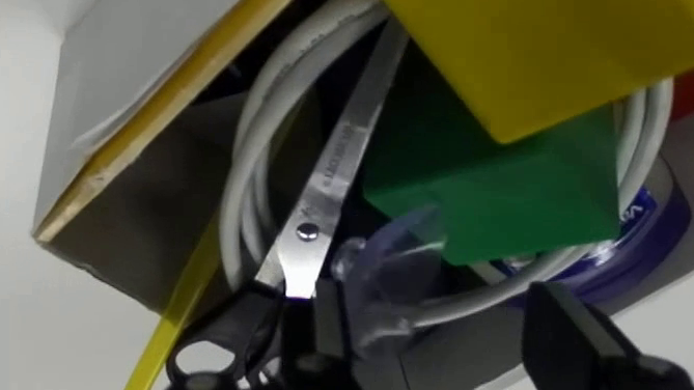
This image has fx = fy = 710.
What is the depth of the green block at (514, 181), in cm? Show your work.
Physical size: about 6.6 cm
Edges: (366, 155), (619, 200)
Apparent size = sqrt((619 - 366)^2 + (200 - 155)^2) = 257 px
Depth = focal length * physical size / apparent size = 710 * 6.6 / 257 = 18.2 cm
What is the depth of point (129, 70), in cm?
17.9
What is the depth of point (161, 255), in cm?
22.4
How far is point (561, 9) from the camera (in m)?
0.109
